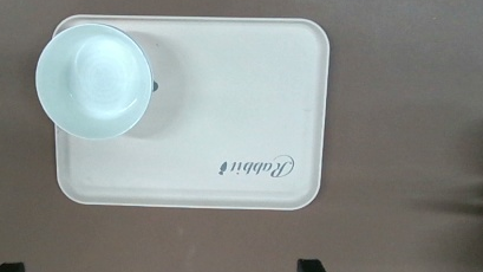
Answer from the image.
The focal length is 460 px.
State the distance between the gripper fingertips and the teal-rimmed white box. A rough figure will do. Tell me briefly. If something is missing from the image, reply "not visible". not visible
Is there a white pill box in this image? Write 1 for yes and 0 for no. 0
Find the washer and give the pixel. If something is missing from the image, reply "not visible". not visible
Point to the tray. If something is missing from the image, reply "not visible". (236, 104)
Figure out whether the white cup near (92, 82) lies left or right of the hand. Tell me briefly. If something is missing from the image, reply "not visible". left
